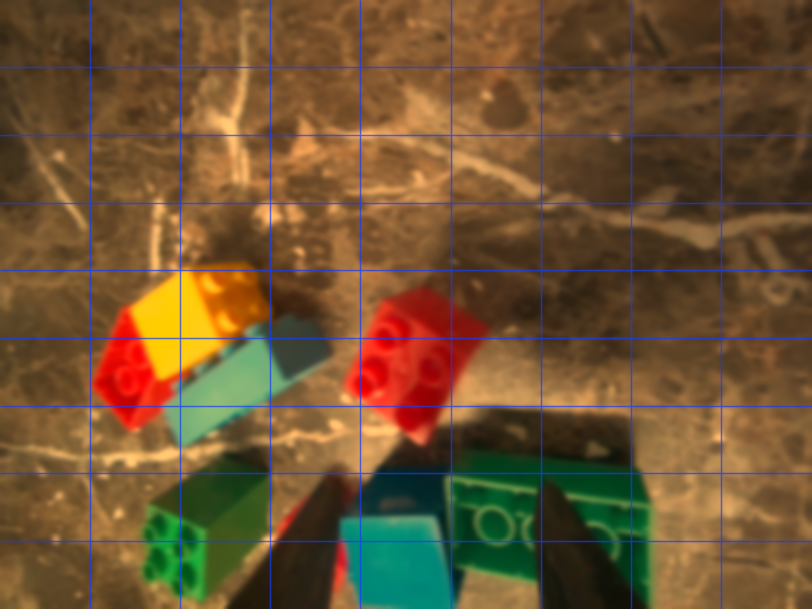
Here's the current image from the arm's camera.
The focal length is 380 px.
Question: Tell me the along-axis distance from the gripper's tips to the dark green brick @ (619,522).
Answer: 0.012 m

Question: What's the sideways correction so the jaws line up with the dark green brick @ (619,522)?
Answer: 0.057 m to the right

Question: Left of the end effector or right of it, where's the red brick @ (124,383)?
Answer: left

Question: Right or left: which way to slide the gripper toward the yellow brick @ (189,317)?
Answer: left

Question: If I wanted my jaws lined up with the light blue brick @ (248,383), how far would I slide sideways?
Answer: 0.071 m to the left

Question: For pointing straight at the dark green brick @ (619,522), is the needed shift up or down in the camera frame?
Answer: down

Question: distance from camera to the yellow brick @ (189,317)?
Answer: 0.151 m

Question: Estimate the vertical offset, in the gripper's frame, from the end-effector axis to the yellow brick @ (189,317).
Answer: 0.007 m up

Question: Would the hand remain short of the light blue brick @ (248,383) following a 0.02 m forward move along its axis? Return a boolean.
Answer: true

